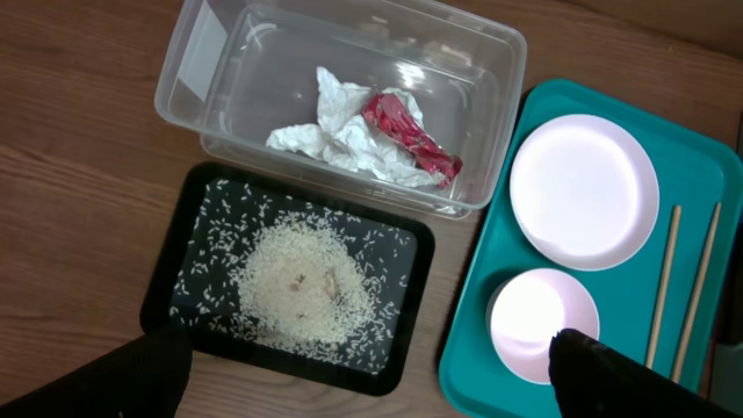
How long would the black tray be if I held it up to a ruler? Approx. 11.3 inches
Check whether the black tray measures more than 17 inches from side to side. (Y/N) N
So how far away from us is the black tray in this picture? Approx. 17.2 inches
